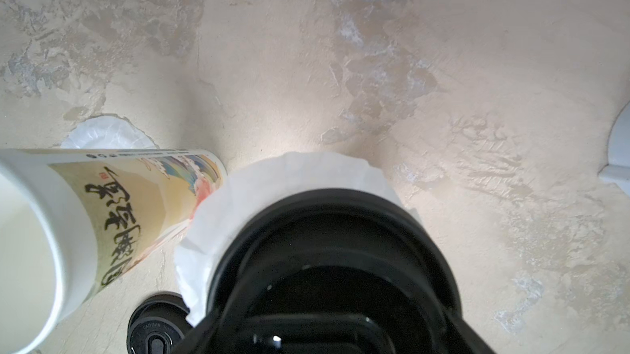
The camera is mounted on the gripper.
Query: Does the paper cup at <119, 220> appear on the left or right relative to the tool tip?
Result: left
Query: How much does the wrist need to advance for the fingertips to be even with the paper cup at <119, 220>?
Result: 5.0cm
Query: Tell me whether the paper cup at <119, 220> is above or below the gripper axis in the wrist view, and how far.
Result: up by 0.5cm
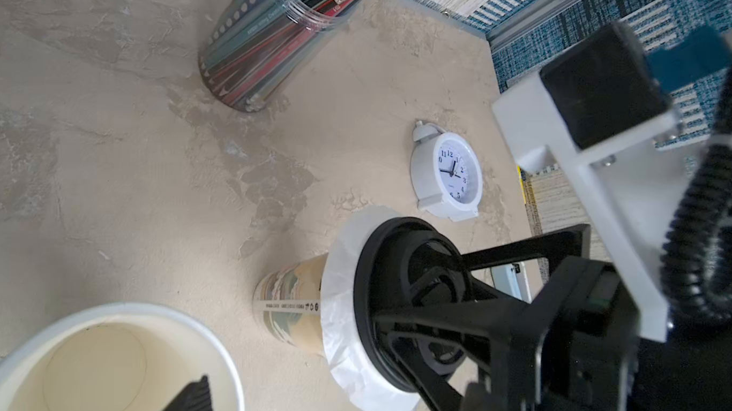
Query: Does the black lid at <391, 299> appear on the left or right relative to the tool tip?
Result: right
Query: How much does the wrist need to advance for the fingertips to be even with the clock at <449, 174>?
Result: 39.8cm
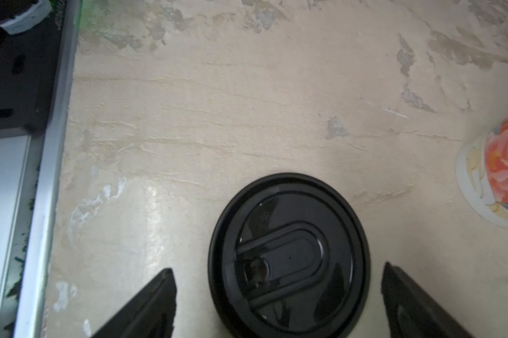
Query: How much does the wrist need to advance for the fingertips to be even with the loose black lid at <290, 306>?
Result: 1.0cm
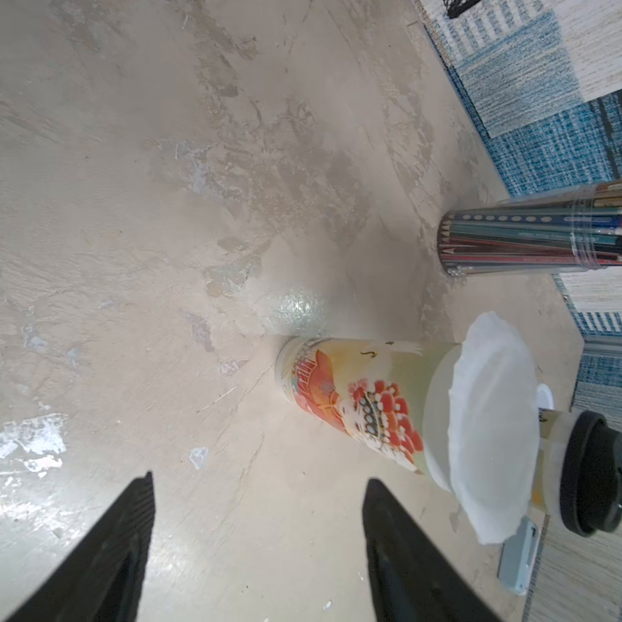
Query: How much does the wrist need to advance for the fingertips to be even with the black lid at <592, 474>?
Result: 10.8cm
